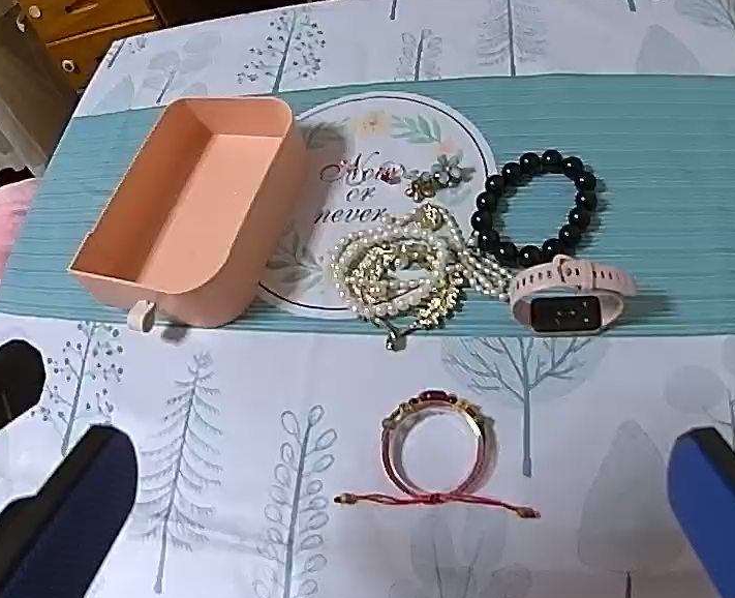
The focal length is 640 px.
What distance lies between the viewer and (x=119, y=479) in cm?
10.9

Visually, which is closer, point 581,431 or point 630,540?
point 630,540

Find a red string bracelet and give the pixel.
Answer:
[437, 448]

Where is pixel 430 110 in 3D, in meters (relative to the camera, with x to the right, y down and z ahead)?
(0.049, -0.149, 0.483)

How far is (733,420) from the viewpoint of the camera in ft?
1.036

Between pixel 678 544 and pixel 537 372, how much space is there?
0.131m

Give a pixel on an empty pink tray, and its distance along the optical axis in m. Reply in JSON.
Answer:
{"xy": [184, 226], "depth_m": 0.483}

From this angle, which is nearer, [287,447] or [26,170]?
[287,447]

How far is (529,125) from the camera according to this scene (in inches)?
17.83

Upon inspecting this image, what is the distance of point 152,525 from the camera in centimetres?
37.0

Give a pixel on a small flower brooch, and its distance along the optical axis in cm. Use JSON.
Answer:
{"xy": [439, 179], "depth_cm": 44.1}

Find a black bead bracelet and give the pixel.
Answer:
(538, 203)

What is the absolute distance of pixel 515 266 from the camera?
39.9 cm

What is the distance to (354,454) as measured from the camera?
1.196 ft

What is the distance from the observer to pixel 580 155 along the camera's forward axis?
1.408 feet

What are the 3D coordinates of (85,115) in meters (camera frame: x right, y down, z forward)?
(-0.300, -0.187, 0.600)

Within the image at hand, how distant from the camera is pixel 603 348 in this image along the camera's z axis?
35.8cm

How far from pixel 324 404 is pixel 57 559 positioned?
301 mm

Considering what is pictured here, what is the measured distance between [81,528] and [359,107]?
1.499 feet

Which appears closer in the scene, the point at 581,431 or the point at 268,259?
the point at 581,431

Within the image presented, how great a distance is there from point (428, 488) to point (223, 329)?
0.178 m

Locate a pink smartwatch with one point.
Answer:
(572,298)
